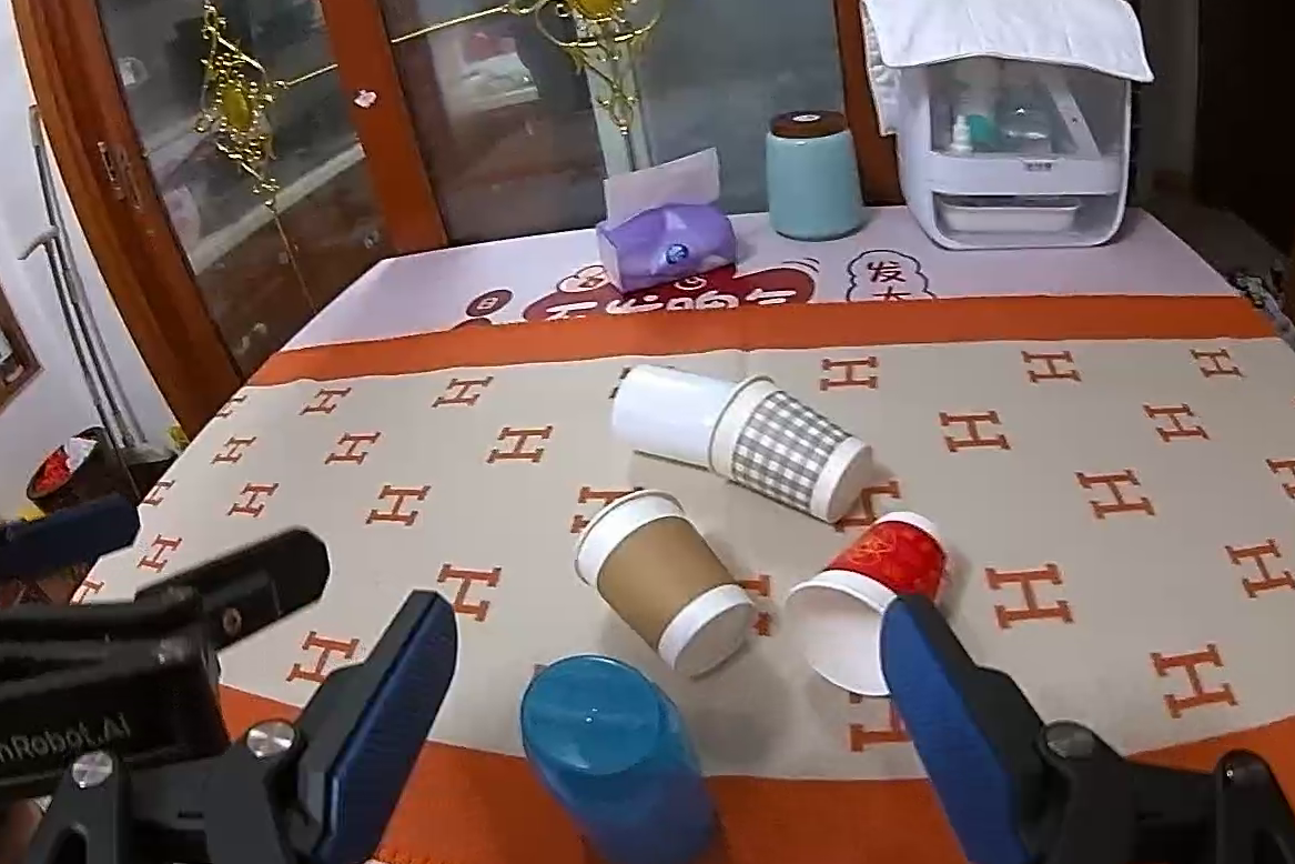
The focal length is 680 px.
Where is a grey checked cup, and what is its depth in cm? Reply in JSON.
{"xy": [789, 443], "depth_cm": 39.4}
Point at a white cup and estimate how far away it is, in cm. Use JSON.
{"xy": [667, 410], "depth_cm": 45.3}
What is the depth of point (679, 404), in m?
0.45
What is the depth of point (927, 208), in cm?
66.7
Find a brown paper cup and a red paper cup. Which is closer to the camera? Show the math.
Brown paper cup: pixel (667, 582), depth ≈ 32.6 cm
Red paper cup: pixel (872, 582), depth ≈ 29.1 cm
Compare the depths: 29.1 < 32.6
Answer: red paper cup
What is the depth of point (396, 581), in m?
0.43
